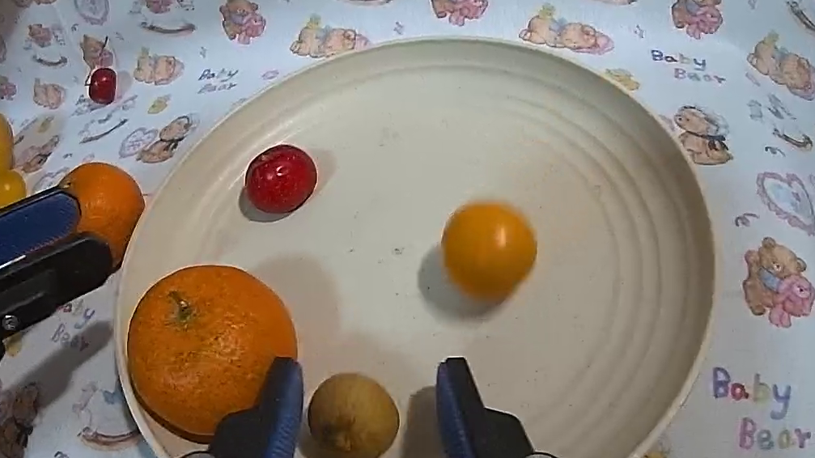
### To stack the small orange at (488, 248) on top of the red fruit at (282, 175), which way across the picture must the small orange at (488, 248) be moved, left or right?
Left.

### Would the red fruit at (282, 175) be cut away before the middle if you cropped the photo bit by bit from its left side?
Yes.

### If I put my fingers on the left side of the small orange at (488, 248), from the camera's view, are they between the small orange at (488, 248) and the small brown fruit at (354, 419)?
Yes.

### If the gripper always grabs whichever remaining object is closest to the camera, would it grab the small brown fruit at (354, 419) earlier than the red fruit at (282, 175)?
Yes.

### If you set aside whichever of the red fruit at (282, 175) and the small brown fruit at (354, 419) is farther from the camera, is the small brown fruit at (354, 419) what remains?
Yes.

